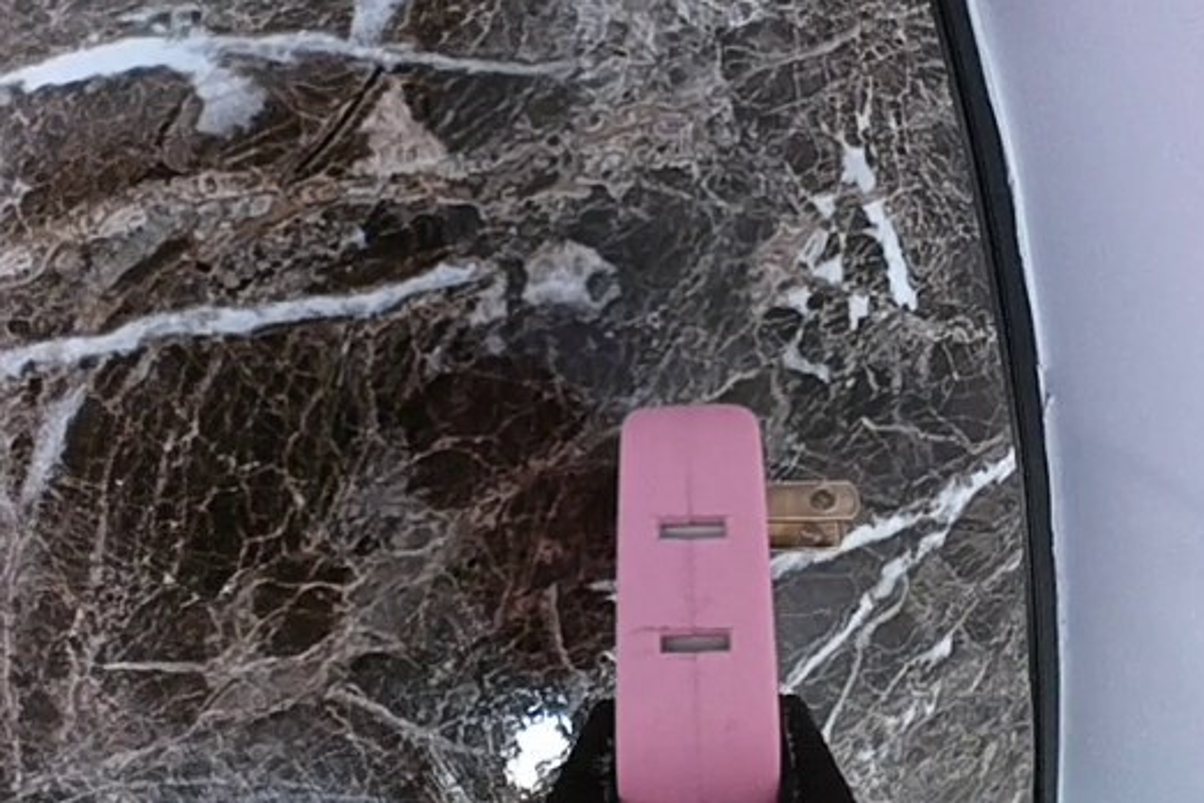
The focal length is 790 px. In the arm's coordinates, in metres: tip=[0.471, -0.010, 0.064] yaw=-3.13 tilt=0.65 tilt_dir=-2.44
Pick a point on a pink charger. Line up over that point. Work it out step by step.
Pink charger: at (697, 617)
Spot straight below the gripper: (563, 609)
Error right in the picture ≈ -0.004 m
Error up in the picture ≈ 0.020 m
Picture right, in the arm's axes = (cos(yaw), sin(yaw)) = (cos(-3.13), sin(-3.13)) = (-1.000, -0.012)
Picture up, in the arm's axes = (-sin(yaw), cos(yaw)) = (0.012, -1.000)
Move = error right · picture right + error up · picture up = -0.004 · (-1.000, -0.012) + 0.020 · (0.012, -1.000) = (0.004, -0.020) m
Goal = tip + move = (0.471, -0.010) + (0.004, -0.020) = (0.475, -0.030) m
Distance to move = √(0.004² + (-0.020)²) = 0.02040 m
Lined up to begin with (within 0.02 m)? 0.02040 ≥ 0.02, so no
